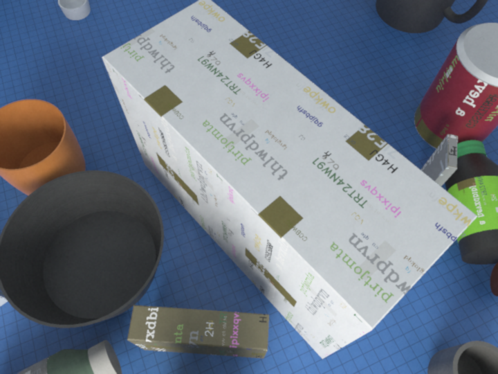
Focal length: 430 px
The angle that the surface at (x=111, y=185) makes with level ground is 75 degrees.
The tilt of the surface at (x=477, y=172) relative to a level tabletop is 23 degrees.
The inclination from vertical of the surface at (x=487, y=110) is 0 degrees.
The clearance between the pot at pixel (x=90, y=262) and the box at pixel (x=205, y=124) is 2.4 centimeters.
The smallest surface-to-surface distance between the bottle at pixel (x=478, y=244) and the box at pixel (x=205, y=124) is 5.7 centimeters.
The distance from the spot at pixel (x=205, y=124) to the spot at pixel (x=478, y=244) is 24.9 centimeters.
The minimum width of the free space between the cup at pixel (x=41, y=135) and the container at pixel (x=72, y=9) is 17.4 centimeters.
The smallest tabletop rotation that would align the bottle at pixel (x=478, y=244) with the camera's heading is 1 degree.
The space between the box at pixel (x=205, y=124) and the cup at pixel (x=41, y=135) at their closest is 5.5 centimeters.
